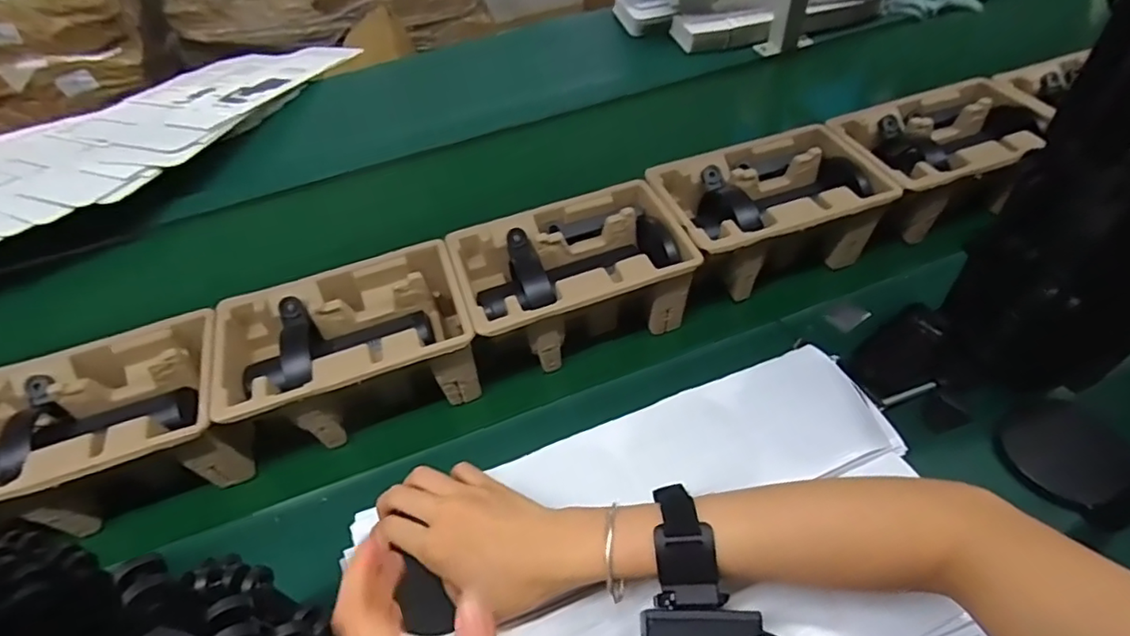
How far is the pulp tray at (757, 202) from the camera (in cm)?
64.2
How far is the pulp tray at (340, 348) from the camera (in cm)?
56.8
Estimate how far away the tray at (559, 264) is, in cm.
60.4
